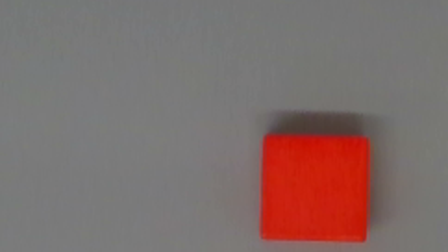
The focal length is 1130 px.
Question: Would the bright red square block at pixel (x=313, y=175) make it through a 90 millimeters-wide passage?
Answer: Yes.

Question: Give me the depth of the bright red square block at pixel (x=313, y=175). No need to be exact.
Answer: ~465 millimeters.

